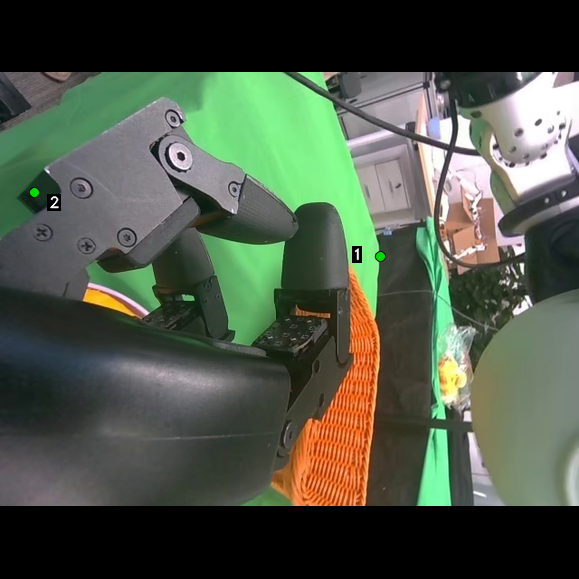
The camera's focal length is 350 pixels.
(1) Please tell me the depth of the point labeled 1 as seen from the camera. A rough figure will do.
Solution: 133 centimeters.
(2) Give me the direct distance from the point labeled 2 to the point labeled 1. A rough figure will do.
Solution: 131 centimeters.
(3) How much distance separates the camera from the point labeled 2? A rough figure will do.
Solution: 9 centimeters.
